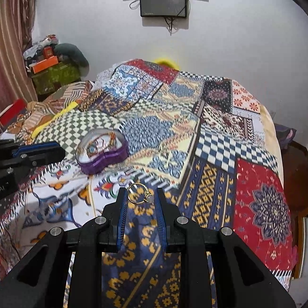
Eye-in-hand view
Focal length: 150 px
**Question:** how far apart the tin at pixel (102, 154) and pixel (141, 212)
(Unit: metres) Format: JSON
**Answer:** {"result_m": 0.13}

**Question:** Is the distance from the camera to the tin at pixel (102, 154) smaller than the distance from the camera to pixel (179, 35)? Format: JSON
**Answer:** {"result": true}

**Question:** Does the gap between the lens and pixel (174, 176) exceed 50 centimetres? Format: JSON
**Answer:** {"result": false}

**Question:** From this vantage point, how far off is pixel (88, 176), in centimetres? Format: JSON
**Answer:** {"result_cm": 25}

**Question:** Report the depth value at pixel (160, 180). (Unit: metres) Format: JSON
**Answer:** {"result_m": 0.21}

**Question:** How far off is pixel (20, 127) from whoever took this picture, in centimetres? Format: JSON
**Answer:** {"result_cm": 59}

